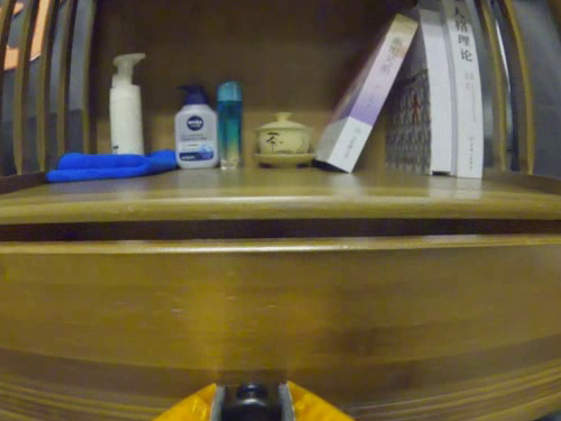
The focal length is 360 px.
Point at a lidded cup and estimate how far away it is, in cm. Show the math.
Location: (284, 138)
Edge pixels: (255, 138), (313, 142)
Span in the image = √((313 - 255)² + (142 - 138)²) = 58 px
Real span ≈ 7.5 cm
Depth = focal length · real span / span in the image = 360 · 7.5 / 58 = 46.6 cm
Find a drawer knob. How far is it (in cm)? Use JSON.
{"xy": [251, 405], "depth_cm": 12.9}
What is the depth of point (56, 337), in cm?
15.3
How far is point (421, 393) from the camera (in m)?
0.157
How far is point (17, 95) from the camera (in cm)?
31.1
